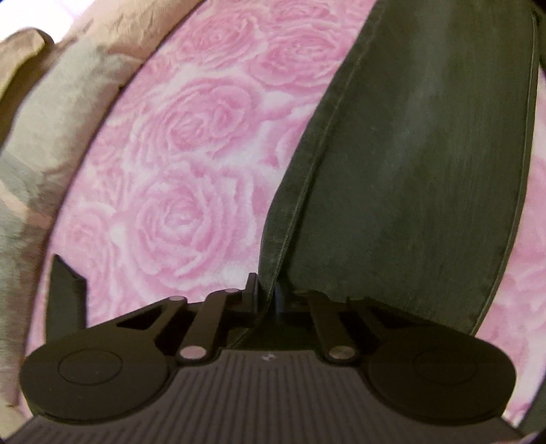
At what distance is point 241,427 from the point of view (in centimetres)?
3.7

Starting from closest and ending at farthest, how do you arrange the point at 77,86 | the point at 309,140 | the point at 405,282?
the point at 405,282, the point at 309,140, the point at 77,86

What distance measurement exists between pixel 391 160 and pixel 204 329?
0.150 m

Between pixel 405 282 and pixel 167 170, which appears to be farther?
pixel 167 170

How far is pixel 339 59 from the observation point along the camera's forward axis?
189 millimetres

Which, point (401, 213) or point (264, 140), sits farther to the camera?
point (264, 140)

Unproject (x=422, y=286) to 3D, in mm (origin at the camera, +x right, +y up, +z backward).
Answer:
(92, -39, -128)

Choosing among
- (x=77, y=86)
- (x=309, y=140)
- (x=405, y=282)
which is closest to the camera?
(x=405, y=282)

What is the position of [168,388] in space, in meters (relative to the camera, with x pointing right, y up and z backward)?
(-0.023, -0.038, -0.046)

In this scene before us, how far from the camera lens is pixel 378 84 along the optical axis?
0.167 metres

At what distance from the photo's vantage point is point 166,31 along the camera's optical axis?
271 millimetres

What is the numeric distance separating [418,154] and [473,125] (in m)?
0.058

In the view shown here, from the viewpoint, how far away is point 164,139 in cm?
22.9

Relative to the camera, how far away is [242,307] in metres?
0.097

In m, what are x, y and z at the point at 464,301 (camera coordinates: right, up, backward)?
(0.120, -0.048, -0.114)

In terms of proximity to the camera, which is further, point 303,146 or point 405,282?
point 303,146

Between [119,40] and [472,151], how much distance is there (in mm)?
406

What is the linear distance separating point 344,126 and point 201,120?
0.130 metres

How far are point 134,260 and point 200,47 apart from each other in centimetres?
26.2

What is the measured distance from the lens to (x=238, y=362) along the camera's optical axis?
0.057 metres

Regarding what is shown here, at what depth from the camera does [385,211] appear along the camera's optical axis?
0.482 feet

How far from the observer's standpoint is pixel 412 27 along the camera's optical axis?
6.52 inches

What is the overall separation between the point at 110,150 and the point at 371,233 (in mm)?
293
